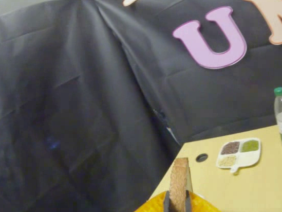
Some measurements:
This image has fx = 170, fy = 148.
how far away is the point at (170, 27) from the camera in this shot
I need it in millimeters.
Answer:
About 793 mm.
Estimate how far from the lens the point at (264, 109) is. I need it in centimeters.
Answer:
About 66.3 cm.
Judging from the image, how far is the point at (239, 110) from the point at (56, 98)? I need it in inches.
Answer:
About 36.1 in.
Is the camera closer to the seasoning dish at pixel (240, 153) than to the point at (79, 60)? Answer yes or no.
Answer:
Yes.
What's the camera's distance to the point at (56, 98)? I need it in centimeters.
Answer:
About 76.4 cm.
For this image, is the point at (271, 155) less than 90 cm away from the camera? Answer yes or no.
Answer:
Yes.
